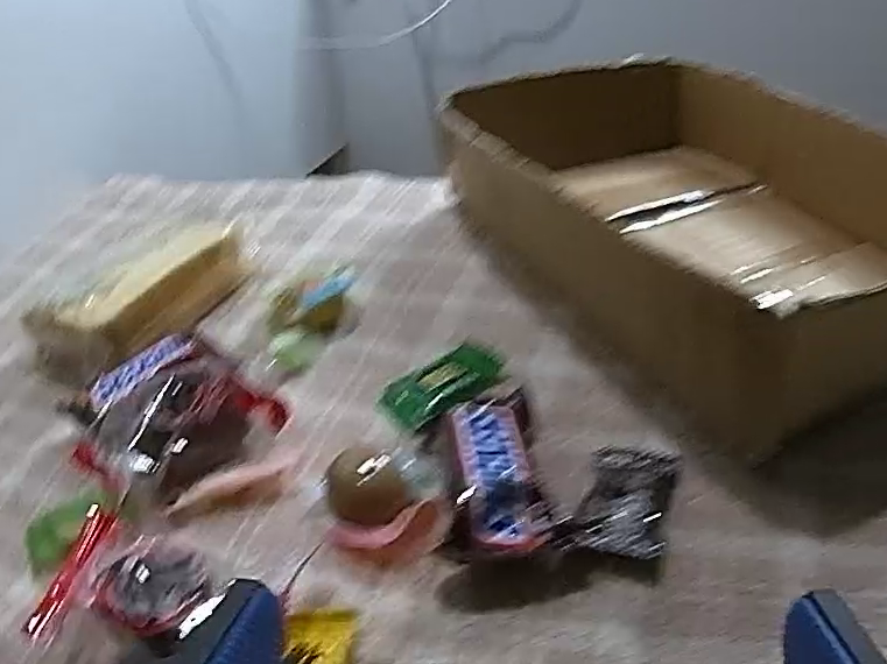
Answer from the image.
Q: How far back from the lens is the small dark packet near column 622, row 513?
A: Approximately 20.5 cm
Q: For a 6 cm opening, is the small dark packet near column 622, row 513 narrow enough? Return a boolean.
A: True
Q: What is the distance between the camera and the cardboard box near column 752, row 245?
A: Approximately 32.9 cm
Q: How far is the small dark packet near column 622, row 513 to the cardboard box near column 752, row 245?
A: Approximately 18.3 cm
